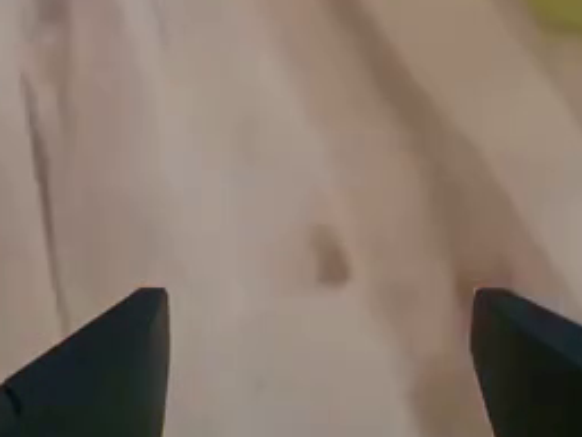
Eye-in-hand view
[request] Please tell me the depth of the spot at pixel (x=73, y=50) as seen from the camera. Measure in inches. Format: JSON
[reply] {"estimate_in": 10.9}
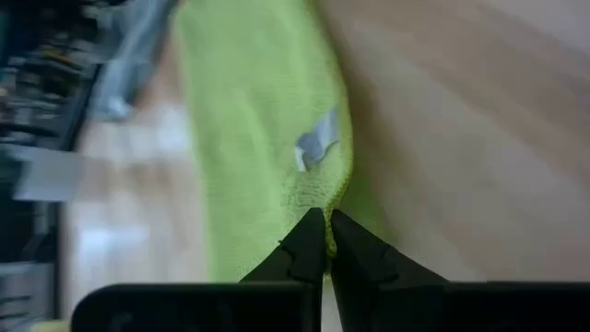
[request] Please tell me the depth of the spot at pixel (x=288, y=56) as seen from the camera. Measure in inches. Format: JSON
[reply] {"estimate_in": 8.0}
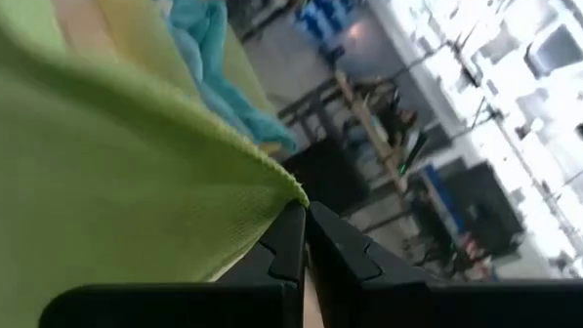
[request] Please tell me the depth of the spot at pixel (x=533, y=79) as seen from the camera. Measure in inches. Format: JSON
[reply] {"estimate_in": 132.1}
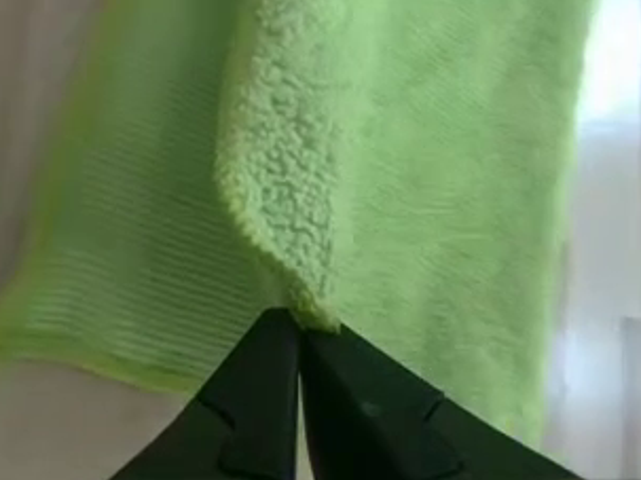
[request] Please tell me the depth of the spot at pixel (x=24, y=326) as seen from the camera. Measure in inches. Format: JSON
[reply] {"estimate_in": 4.8}
